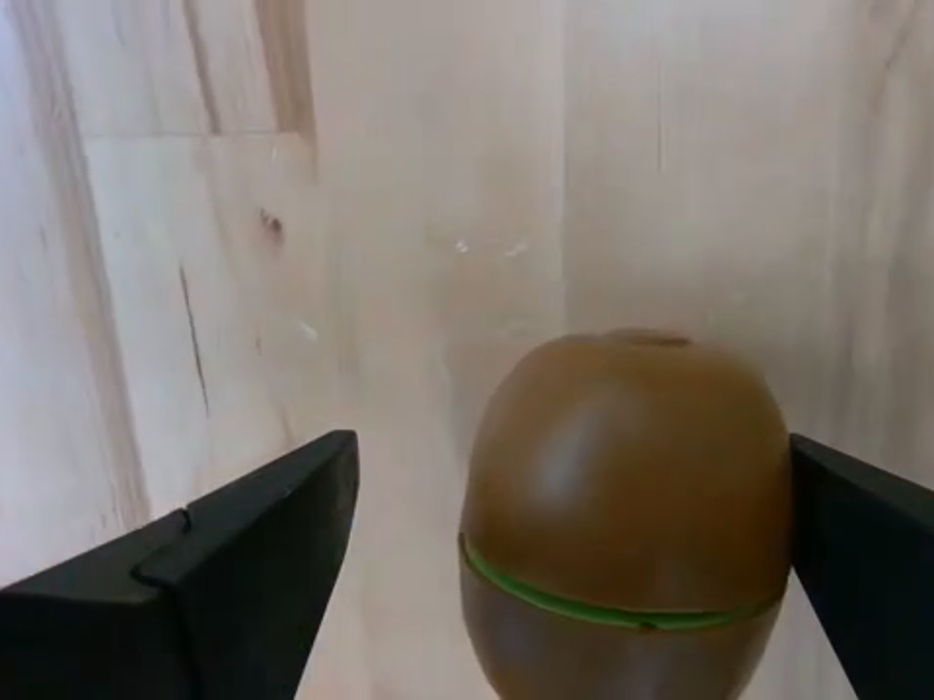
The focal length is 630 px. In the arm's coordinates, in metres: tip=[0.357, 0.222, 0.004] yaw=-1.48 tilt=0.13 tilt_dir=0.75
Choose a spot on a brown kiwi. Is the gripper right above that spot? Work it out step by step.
Brown kiwi: at (627, 494)
Spot straight below the gripper: (579, 465)
Error right in the image ≈ 0.007 m
Error up in the image ≈ 0.005 m (as if seen from straight overhead; perspective puts the point's pixel below the landing spot)
Image right, in the arm's axes = (cos(yaw), sin(yaw)) = (cos(-1.48), sin(-1.48)) = (0.091, -0.996)
Image up, in the arm's axes = (-sin(yaw), cos(yaw)) = (0.996, 0.091)
Move = error right × image right + error up × image up = 0.007 × (0.091, -0.996) + 0.005 × (0.996, 0.091) = (0.006, -0.007) m
Target = tip + move = (0.357, 0.222) + (0.006, -0.007) = (0.363, 0.215) m
Distance to move = √(0.006² + (-0.007)²) = 0.009 m
Lined up (within 0.02 m)? 0.009 < 0.02, so yes
